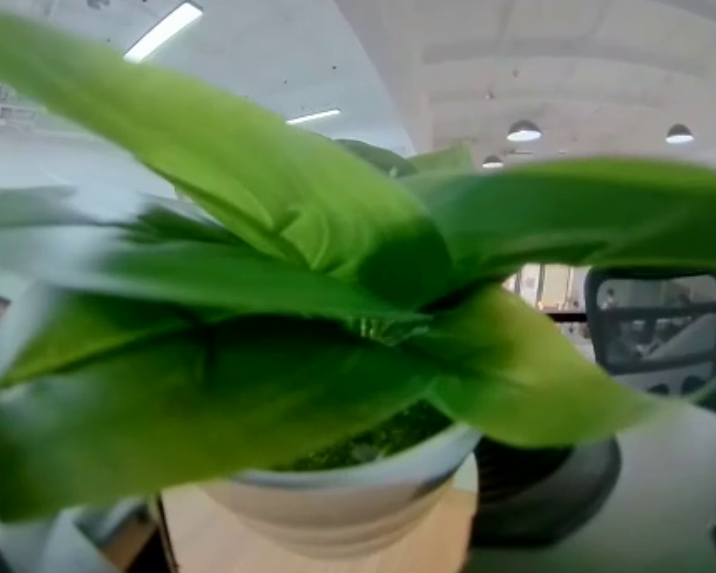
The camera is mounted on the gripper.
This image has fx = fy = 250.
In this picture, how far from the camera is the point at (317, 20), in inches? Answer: 83.3
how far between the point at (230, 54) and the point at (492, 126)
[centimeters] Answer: 561.3
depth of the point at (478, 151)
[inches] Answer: 245.3
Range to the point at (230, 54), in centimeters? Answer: 245.8
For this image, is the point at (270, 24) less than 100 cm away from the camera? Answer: no
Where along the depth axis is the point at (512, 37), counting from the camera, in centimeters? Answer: 224.9
